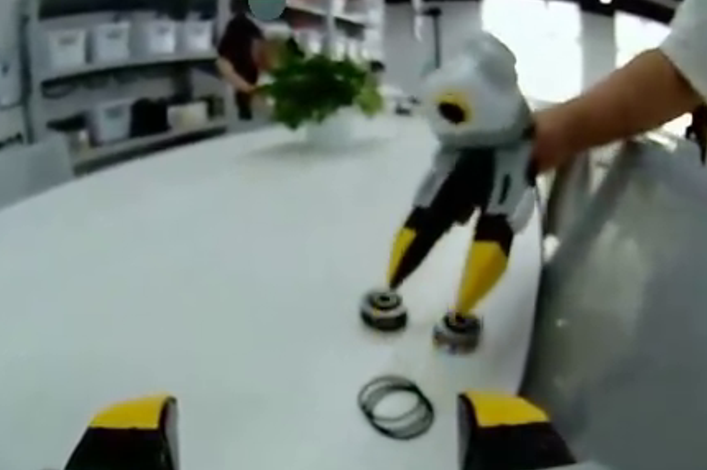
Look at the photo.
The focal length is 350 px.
Depth reading at the green plant? 34.1in.
Let's figure out how wide the small metal wheel @ x=383, y=313 is. 1.5in.
From this vantage point, how far off is the small metal wheel @ x=383, y=313? 11.0in.
